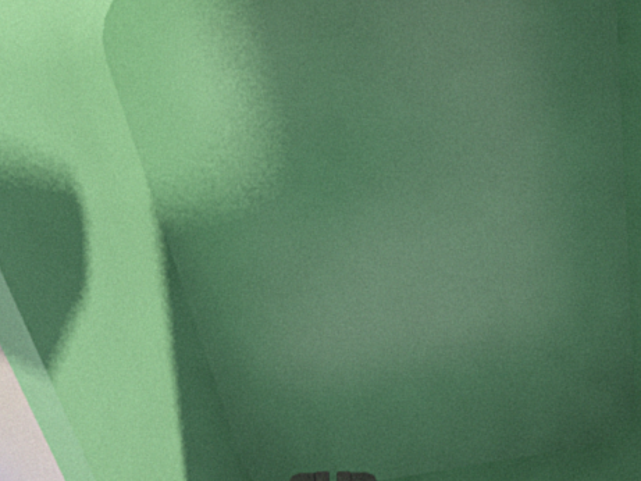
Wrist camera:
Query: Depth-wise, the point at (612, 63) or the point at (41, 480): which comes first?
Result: The point at (612, 63)
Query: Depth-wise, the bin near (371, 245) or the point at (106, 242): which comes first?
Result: The point at (106, 242)
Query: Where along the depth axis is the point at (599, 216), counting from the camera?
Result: Approximately 13.6 centimetres
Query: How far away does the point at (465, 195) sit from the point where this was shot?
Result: Approximately 13.5 centimetres
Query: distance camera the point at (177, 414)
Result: Approximately 12.4 centimetres
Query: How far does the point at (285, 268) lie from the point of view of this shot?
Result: Approximately 14.2 centimetres
